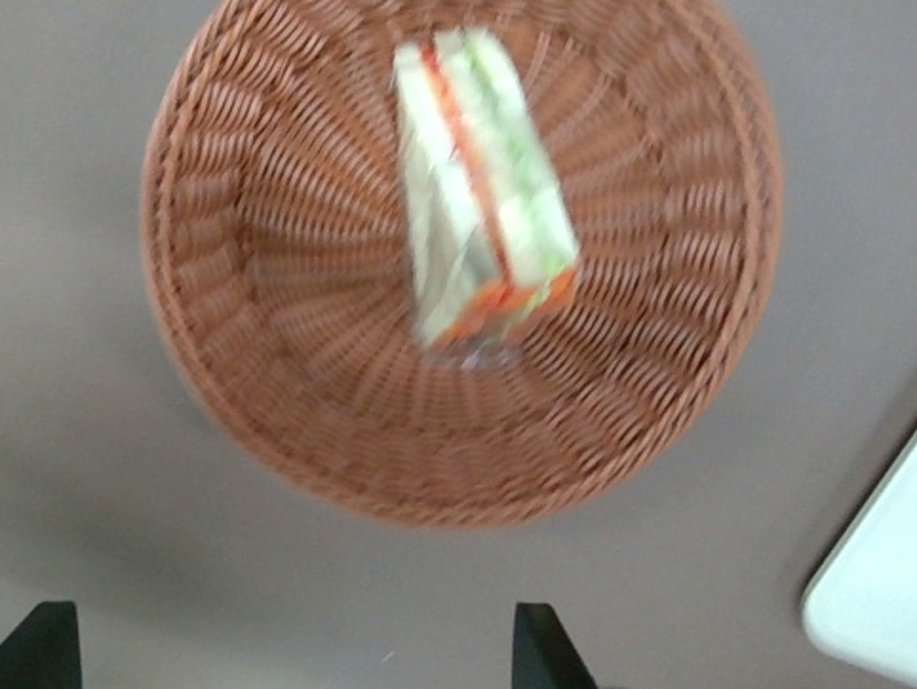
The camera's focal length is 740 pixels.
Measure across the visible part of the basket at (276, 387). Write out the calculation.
True size ≈ 28.8 cm
Edge pixels: (143, 218), (779, 218)
Size in the image = 779 - 143 = 636 px
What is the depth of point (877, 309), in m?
0.383
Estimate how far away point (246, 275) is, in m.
0.401
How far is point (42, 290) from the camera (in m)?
0.433
